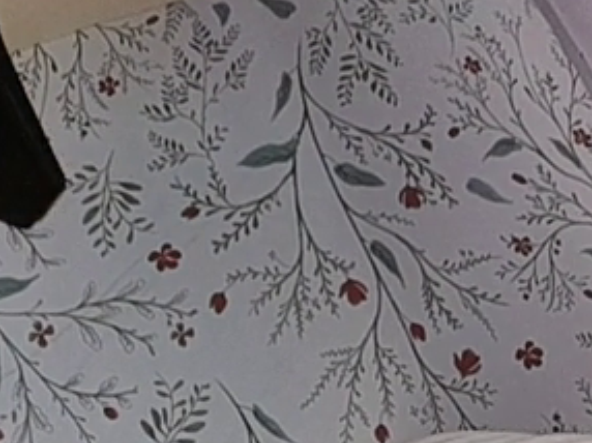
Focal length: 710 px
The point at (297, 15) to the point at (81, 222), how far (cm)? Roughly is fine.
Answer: 21 centimeters
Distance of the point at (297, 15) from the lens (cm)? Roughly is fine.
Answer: 48 centimeters
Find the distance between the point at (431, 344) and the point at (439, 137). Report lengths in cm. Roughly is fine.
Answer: 14 centimeters
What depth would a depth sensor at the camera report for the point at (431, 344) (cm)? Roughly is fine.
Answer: 38 centimeters
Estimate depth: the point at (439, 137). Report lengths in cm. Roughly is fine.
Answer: 45 centimeters
